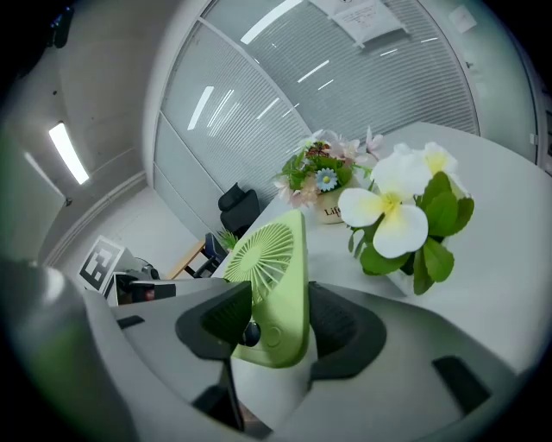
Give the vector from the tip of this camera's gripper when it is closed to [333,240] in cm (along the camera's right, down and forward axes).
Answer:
(12.0, -1.0, 15.1)

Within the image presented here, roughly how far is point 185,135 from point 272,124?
1.080 m

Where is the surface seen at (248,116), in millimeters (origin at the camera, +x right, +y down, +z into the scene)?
(-213, -739, 785)

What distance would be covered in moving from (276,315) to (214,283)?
0.233 feet

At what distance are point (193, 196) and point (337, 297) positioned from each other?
2.218 meters

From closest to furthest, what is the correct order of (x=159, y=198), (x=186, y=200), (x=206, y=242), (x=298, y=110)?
(x=298, y=110) → (x=206, y=242) → (x=186, y=200) → (x=159, y=198)

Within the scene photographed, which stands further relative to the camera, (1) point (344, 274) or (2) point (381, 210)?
(1) point (344, 274)

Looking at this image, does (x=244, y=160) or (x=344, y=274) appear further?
(x=244, y=160)

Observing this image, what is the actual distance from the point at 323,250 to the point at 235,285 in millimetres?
204

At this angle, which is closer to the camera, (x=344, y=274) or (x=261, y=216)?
(x=344, y=274)

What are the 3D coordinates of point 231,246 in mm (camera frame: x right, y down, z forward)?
(-161, 91, 428)

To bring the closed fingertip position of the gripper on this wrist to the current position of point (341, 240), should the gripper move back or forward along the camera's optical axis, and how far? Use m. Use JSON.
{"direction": "forward", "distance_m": 0.136}

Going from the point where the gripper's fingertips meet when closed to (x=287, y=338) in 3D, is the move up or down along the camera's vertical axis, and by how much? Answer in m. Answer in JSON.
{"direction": "down", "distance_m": 0.027}

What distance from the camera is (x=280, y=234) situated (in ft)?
0.432

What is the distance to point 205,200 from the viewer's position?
1.707 m

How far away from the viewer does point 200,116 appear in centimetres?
89.9

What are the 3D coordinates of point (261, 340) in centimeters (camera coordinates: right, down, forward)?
(-1.3, 9.1, 7.8)

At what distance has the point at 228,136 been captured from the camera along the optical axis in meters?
0.945

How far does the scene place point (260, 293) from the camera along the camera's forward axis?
0.105 metres

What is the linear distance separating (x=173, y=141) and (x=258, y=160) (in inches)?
49.73

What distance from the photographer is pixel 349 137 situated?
2.113ft

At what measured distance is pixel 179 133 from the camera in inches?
43.70

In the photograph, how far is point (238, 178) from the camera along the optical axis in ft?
3.908

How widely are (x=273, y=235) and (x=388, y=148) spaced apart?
0.606m

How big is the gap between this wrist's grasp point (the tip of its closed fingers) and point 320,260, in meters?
0.160

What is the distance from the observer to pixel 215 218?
1913 millimetres

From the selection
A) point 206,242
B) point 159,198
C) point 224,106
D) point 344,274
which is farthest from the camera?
point 159,198
